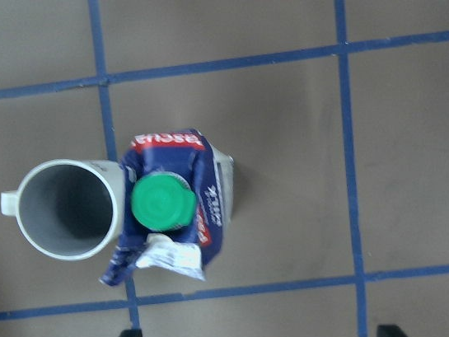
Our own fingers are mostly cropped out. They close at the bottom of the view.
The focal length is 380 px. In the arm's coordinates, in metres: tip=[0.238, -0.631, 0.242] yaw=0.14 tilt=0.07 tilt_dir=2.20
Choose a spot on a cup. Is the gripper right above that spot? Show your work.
Cup: pixel (67, 203)
Going straight down, the gripper lands at: (249, 241)
Error right in the picture ≈ -0.182 m
Error up in the picture ≈ 0.045 m
Picture right, in the arm's axes = (cos(yaw), sin(yaw)) = (cos(0.14), sin(0.14)) = (0.990, 0.140)
Picture up, in the arm's axes = (-sin(yaw), cos(yaw)) = (-0.140, 0.990)
Move = error right * picture right + error up * picture up = -0.182 * (0.990, 0.140) + 0.045 * (-0.140, 0.990) = (-0.186, 0.019) m
New position = tip + move = (0.238, -0.631) + (-0.186, 0.019) = (0.052, -0.612) m
Length of the move = sqrt((-0.186)^2 + 0.019^2) = 0.187 m
Lined up (within 0.02 m)? 0.187 >= 0.02, so no
